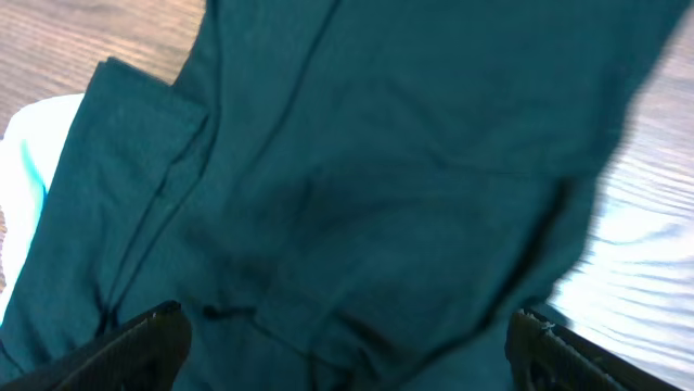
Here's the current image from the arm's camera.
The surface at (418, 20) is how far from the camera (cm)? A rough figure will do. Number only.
22
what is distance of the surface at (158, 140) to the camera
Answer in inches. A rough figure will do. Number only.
8
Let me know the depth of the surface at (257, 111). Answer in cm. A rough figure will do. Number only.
22
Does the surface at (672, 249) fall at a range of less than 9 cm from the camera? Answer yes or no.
No.
